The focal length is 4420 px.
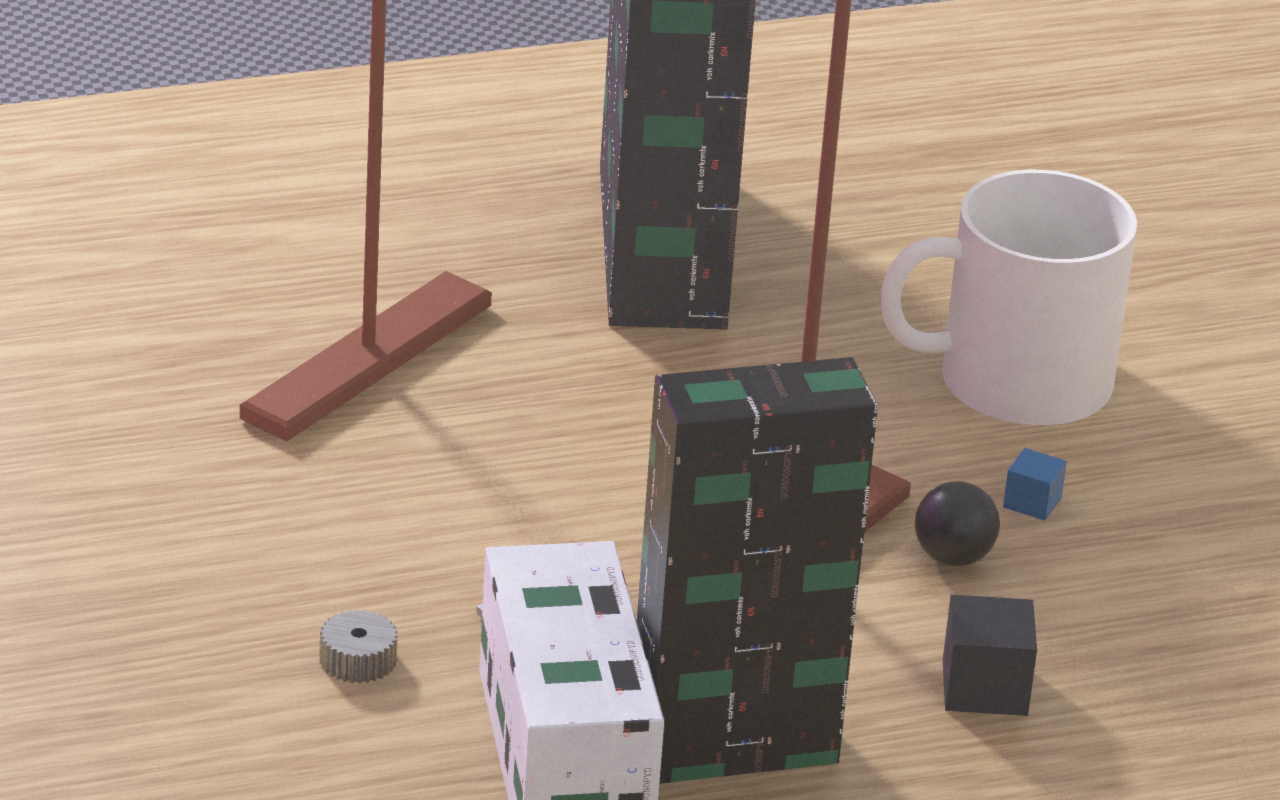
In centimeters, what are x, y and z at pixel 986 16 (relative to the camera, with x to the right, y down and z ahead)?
(19.7, -21.8, 251.8)

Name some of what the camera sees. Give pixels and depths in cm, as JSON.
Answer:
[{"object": "box", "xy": [754, 562], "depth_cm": 186.9}, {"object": "mug", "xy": [1028, 296], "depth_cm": 213.6}]

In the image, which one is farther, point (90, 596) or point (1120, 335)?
point (1120, 335)

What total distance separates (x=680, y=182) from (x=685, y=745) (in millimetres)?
368

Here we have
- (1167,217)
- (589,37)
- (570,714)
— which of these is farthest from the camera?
(589,37)

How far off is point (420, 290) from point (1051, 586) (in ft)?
1.211

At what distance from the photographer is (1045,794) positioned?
6.353ft

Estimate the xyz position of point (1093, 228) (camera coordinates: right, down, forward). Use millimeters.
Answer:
(225, -85, 2197)

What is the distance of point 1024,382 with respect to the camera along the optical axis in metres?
2.163

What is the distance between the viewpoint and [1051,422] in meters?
2.176

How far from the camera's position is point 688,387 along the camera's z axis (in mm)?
1839

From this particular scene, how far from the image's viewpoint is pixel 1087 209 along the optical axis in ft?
7.201

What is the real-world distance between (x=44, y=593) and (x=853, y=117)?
0.608 metres

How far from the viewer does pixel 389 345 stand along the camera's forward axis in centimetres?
217.8

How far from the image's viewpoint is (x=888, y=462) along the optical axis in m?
2.141

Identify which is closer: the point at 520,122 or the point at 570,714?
the point at 570,714

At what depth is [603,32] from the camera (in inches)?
156.86

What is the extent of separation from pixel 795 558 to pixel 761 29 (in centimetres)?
67.6
